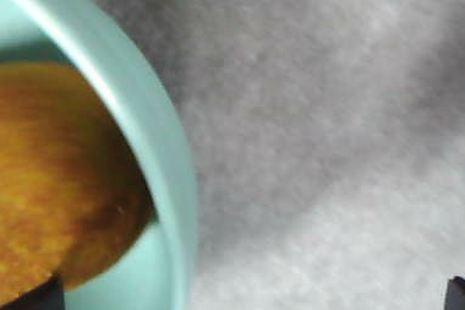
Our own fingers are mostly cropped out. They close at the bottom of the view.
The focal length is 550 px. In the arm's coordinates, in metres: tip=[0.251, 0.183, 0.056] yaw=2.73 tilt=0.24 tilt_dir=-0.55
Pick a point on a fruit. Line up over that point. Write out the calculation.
Fruit: at (0, 183)
Spot straight below the gripper: (285, 228)
Error right in the image ≈ -0.051 m
Error up in the image ≈ 0.027 m
Image right, in the arm's axes = (cos(yaw), sin(yaw)) = (cos(2.73), sin(2.73)) = (-0.916, 0.400)
Image up, in the arm's axes = (-sin(yaw), cos(yaw)) = (-0.400, -0.916)
Move = error right × image right + error up × image up = -0.051 × (-0.916, 0.400) + 0.027 × (-0.400, -0.916) = (0.036, -0.045) m
Goal = tip + move = (0.251, 0.183) + (0.036, -0.045) = (0.287, 0.138) m
Length of the move = √(0.036² + (-0.045)²) = 0.058 m
Lined up already (within 0.02 m)? 0.058 ≥ 0.02, so no
